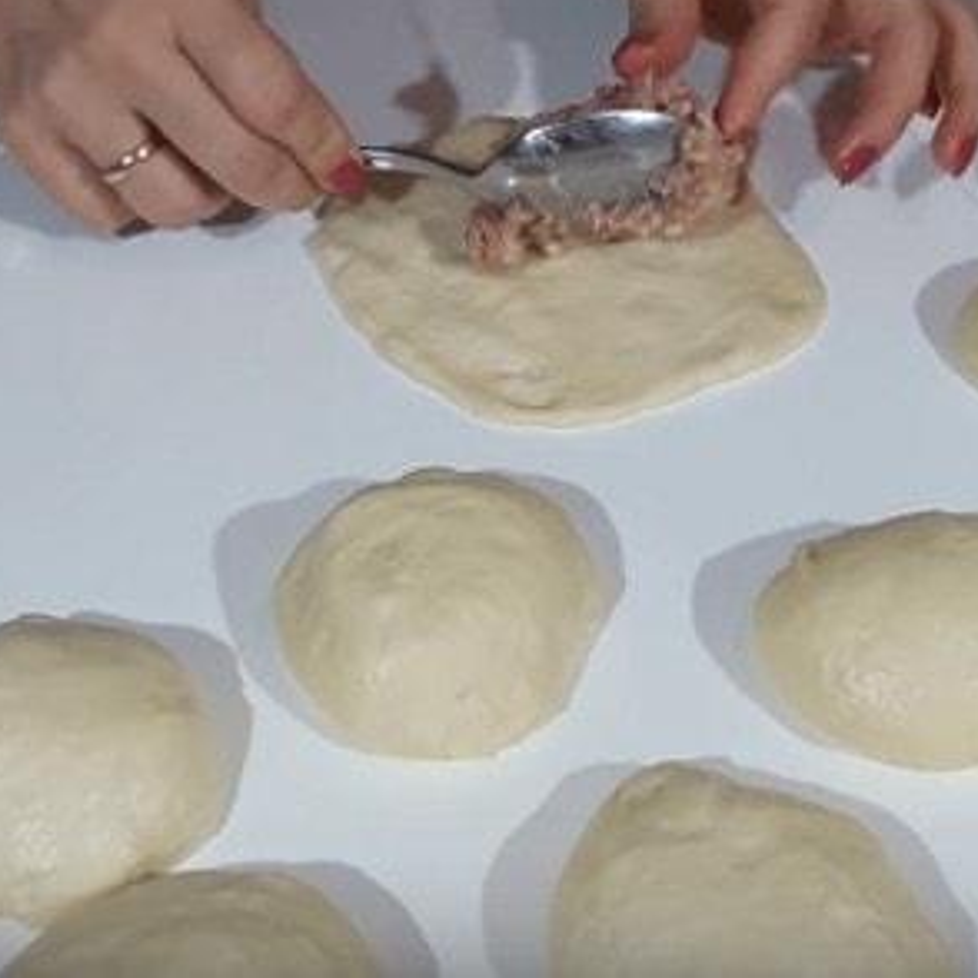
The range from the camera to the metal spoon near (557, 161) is 1.002 metres.
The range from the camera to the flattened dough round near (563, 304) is 0.992 metres.
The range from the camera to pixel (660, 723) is 0.896 metres.
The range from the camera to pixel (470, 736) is 0.881 metres.
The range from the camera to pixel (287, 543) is 0.923 metres.
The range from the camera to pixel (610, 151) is 1.002 metres.
